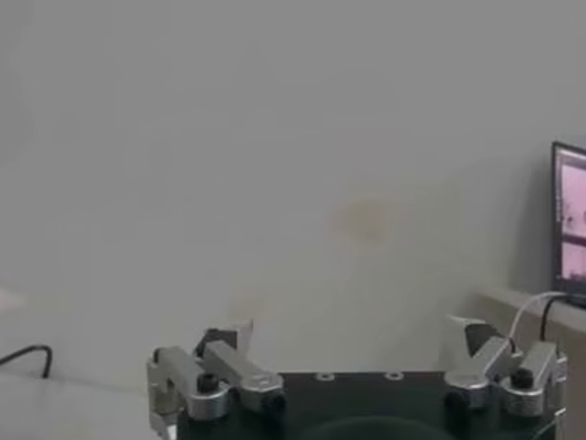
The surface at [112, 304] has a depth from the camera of 0.704 metres.
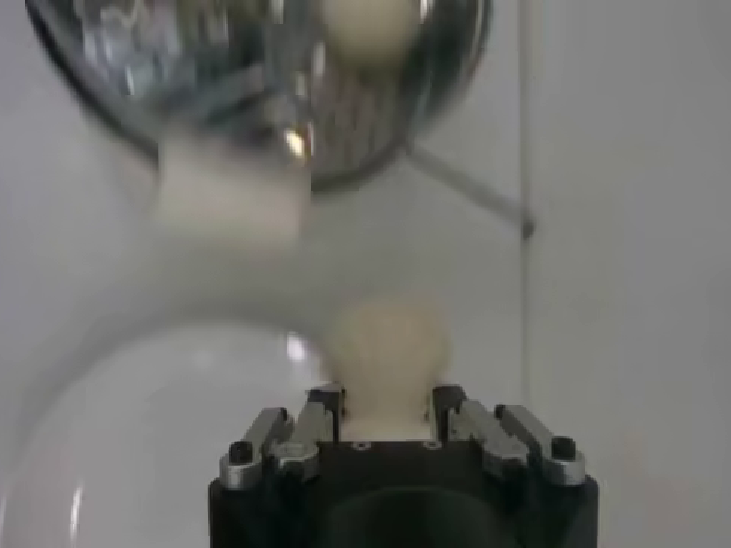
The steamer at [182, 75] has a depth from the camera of 0.326 metres.
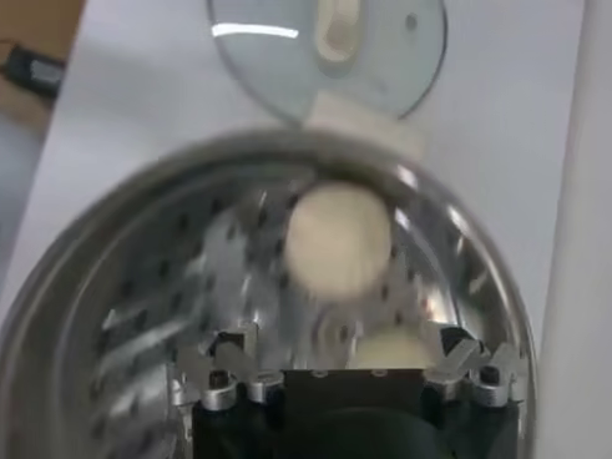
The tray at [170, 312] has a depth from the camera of 0.269 metres.
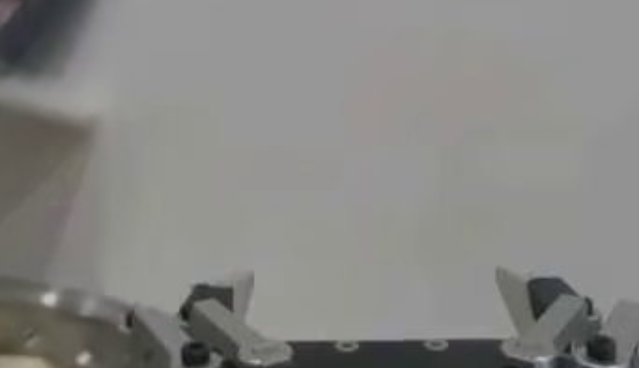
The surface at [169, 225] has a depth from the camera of 0.847 metres.
